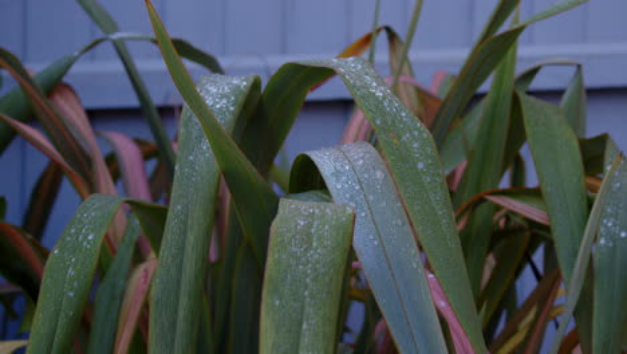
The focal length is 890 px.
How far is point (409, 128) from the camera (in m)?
0.848
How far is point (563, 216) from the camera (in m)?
0.961
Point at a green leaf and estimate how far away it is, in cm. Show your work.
Position in the image: (407, 176)
Edges: (346, 61), (482, 350)
Size in pixels = sqrt((482 - 346)**2 + (350 - 61)**2) = 319 px
Actual size ~ 30.0 cm
Distance = focal length * actual size / size in pixels = 890 * 30.0 / 319 = 83.7 cm
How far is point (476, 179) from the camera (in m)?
1.096
